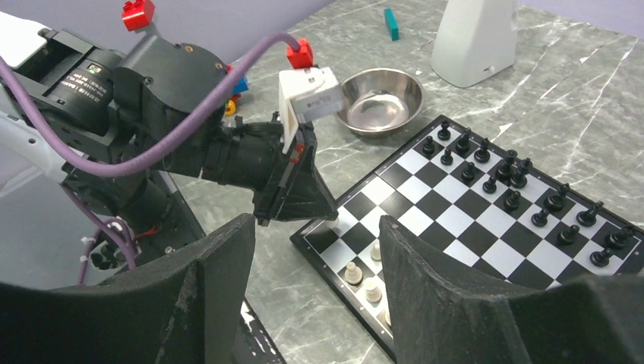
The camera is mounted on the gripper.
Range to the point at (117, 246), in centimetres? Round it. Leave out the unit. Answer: 46
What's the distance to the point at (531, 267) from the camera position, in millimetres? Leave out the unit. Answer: 340
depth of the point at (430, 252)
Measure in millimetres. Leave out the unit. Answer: 99
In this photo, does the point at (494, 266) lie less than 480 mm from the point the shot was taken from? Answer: yes
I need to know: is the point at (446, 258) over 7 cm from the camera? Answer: yes
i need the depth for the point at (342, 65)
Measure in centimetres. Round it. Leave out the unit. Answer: 62
